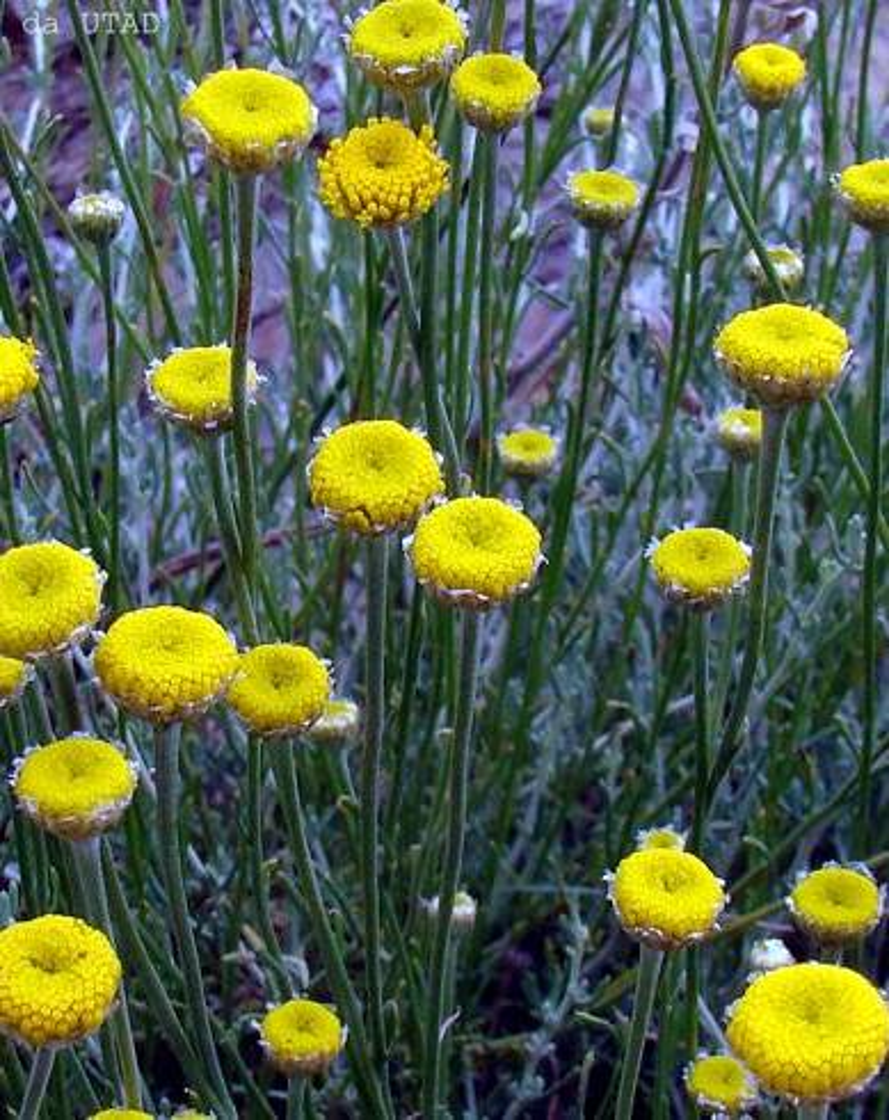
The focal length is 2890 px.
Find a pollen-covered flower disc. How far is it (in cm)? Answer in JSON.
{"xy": [165, 664], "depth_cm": 30.3}
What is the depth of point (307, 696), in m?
0.32
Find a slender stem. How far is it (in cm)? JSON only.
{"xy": [871, 536], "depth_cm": 36.9}
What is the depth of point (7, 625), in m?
0.30
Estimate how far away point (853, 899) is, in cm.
34.2
